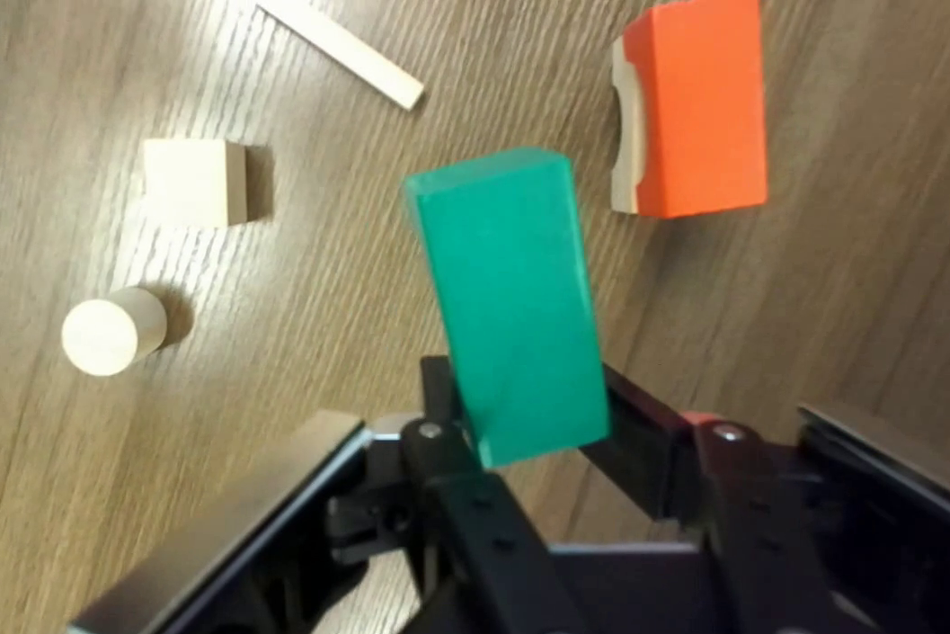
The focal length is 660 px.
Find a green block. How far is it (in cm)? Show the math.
Pixel: (506, 297)
Edges: (443, 324), (588, 286)
Span in pixels = sqrt((588 - 443)**2 + (324 - 286)**2) = 150 px
True span ~ 3.0 cm
Depth = focal length * true span / span in pixels = 660 * 3.0 / 150 = 13.2 cm
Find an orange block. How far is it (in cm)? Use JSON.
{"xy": [706, 108], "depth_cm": 19.1}
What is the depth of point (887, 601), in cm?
10.9
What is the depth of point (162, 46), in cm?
24.5
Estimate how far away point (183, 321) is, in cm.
26.8
